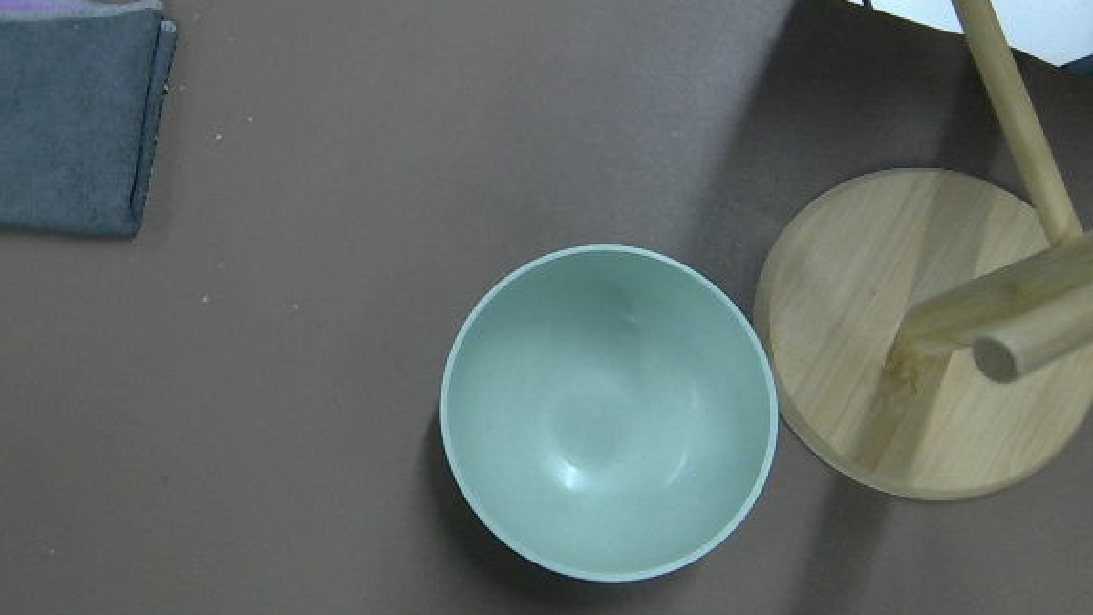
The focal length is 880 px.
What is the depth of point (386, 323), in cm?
42.7
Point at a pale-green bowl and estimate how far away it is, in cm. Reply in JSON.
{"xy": [610, 413], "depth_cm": 40.3}
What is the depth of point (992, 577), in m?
0.382
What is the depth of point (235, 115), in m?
0.457
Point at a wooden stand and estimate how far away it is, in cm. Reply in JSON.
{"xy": [864, 296], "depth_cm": 39.9}
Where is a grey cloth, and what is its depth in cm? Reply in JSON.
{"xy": [39, 113], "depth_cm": 45.6}
